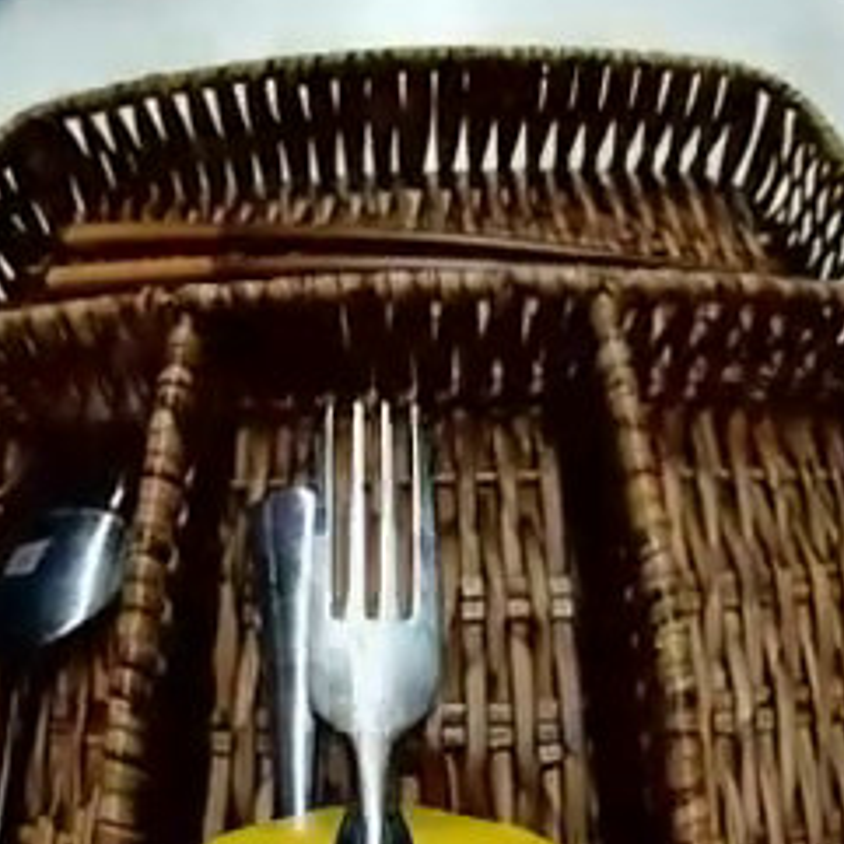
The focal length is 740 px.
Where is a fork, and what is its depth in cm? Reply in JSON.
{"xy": [369, 670], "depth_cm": 13.4}
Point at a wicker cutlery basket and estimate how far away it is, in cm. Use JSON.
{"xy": [768, 663], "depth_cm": 13.6}
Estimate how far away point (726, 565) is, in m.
0.149
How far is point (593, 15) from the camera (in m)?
0.291
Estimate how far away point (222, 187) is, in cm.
22.2
